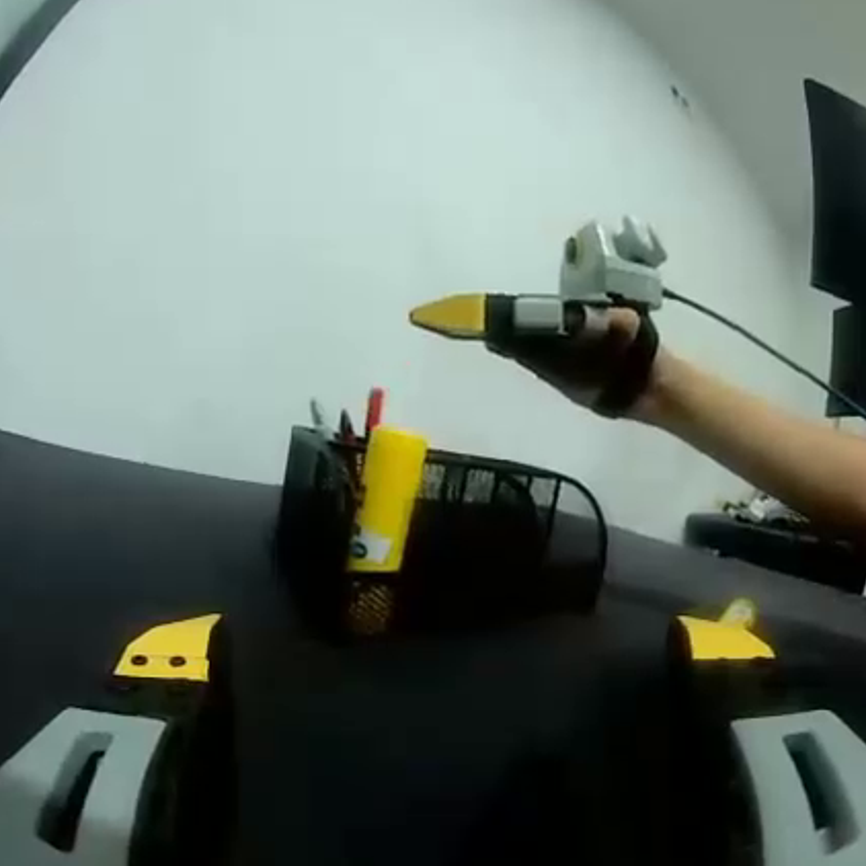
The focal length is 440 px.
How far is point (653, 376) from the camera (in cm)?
29.9
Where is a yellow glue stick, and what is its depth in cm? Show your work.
Location: (395, 452)
Endpoints: (375, 570), (400, 429)
Span in pixels = sqrt((400 - 375)^2 + (570 - 429)^2) = 143 px
Actual span ≈ 7.4 cm
Depth = focal length * actual span / span in pixels = 440 * 7.4 / 143 = 22.8 cm
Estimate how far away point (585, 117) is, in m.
0.853
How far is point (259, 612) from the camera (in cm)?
21.4
